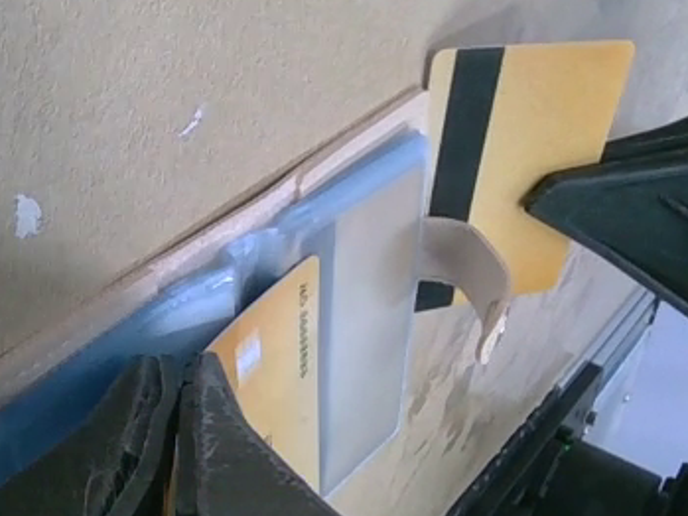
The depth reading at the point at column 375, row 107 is 7.9 in.
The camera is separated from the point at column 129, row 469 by 3.5 in.
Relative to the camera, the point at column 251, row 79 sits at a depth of 6.1 in.
